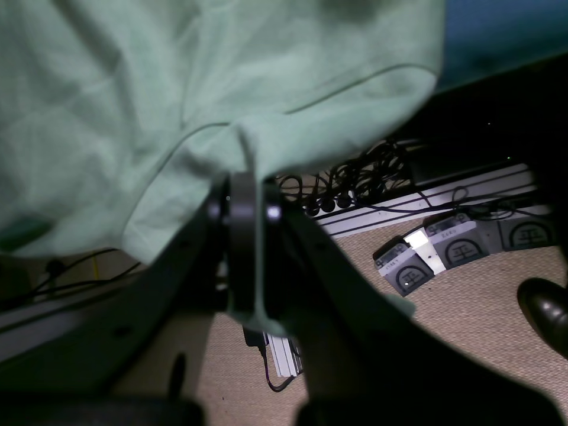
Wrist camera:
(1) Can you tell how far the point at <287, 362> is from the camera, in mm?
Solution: Roughly 926 mm.
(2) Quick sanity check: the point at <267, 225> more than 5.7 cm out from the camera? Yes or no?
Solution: yes
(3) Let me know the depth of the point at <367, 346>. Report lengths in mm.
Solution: Close to 55 mm.
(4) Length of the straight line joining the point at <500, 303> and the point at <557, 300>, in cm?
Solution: ~10.3 cm
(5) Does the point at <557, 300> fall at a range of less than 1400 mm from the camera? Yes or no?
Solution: yes
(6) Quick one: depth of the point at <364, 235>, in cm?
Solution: Approximately 87.4 cm.
